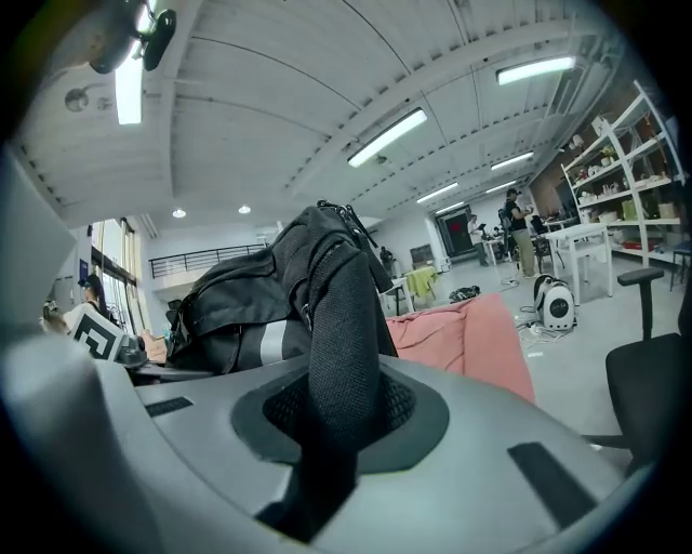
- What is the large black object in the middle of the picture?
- A black fabric bag
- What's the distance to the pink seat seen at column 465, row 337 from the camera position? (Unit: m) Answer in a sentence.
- Along the camera's viewing axis, the pink seat seen at column 465, row 337 is 0.39 meters out.
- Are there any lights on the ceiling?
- Yes, several lights are on the ceiling.
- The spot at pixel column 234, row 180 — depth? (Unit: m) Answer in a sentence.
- The distance from the camera to the spot at pixel column 234, row 180 is 2.02 meters.
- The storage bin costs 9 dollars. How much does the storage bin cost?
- The storage bin costs 9 dollars.
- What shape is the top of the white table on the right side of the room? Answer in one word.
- Rectangular
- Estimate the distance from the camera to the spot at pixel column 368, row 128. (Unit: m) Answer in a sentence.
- Seen from the camera, the spot at pixel column 368, row 128 lies at a depth of 1.80 meters.
